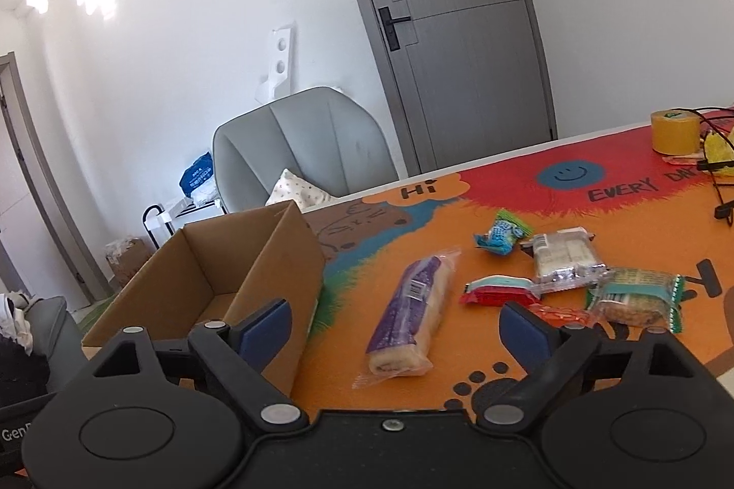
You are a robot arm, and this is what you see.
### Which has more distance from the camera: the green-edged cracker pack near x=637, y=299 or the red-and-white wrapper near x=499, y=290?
The farther one is the red-and-white wrapper.

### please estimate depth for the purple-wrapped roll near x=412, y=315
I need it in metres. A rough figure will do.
Close to 0.28 metres.

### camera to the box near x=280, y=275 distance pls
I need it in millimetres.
292 millimetres, roughly.

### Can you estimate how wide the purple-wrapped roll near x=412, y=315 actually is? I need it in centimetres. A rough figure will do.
About 4 centimetres, judging by the image.

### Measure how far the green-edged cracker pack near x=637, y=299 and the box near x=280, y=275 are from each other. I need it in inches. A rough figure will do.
That's roughly 11 inches.

